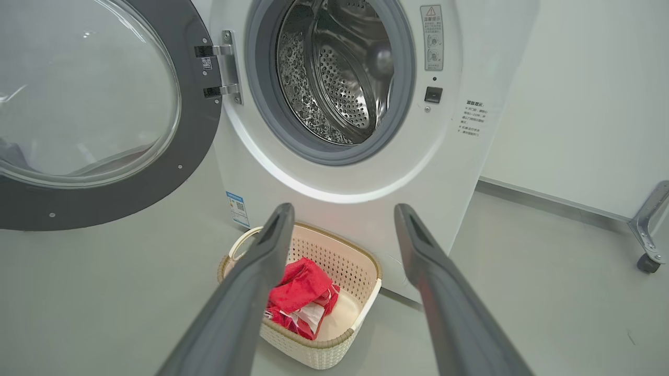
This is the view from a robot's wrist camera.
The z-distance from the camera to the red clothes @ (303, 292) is 43.8cm.
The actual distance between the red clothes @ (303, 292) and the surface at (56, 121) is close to 44.9cm.
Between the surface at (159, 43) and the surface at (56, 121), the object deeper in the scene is the surface at (159, 43).
